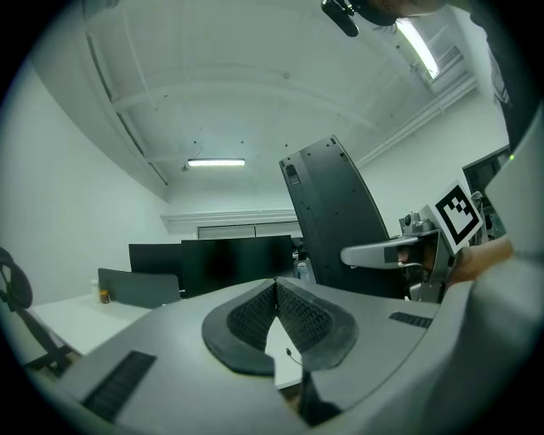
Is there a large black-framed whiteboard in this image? No.
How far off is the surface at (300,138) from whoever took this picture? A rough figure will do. 2.8 meters.
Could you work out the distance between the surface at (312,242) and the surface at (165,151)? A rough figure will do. 4.0 meters.
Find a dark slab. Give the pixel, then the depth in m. (332,222), 0.2 meters
